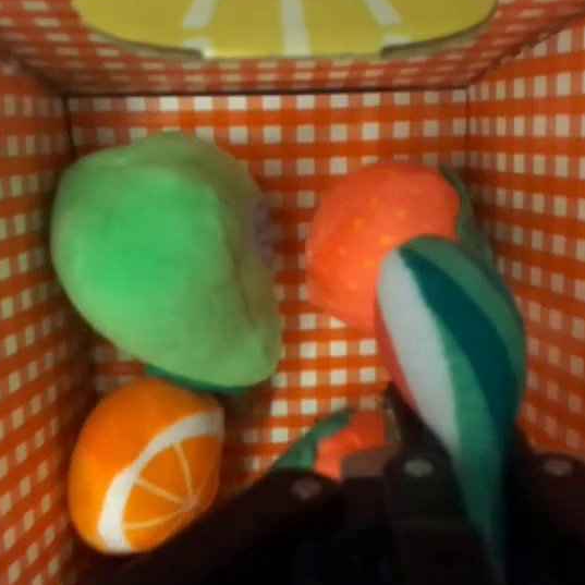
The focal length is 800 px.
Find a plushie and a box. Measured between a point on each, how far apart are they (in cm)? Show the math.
Plushie: pixel (154, 238), depth ≈ 20.9 cm
Box: pixel (541, 101), depth ≈ 22.0 cm
Gap in the image plane ≈ 11.2 cm
Depth gap = 22.0 − 20.9 = 1.1 cm
Straight-line distance = √(gap in the image plane² + depth gap²) = √(11.2² + 1.1²) = 11.3 cm
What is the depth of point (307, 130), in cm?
26.9
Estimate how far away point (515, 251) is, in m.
0.25
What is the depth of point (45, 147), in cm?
23.7
